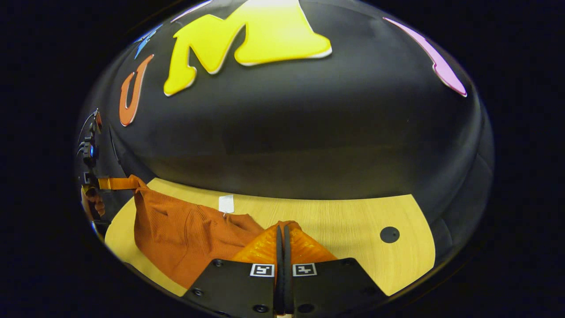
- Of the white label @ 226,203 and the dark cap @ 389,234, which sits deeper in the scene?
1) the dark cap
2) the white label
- 2)
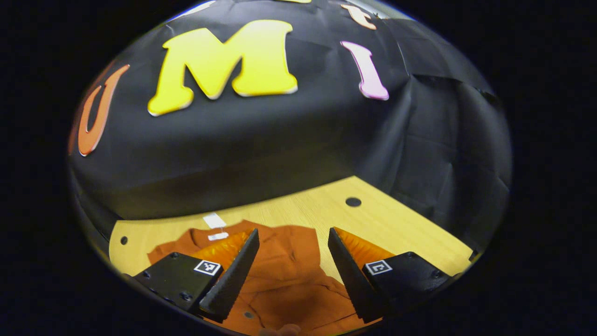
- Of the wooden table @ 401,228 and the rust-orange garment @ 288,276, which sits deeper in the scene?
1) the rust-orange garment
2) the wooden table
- 2)
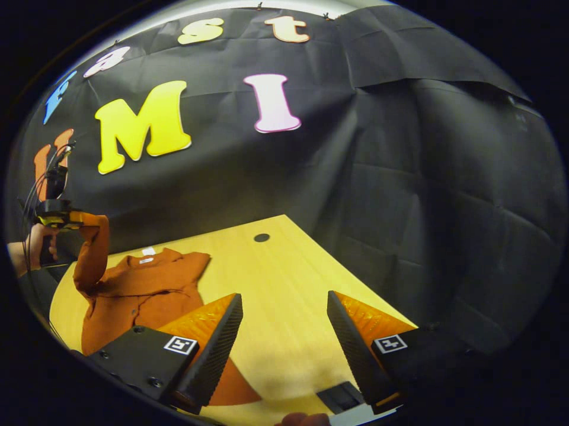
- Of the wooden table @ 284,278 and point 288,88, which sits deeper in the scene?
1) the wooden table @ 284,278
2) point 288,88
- 2)
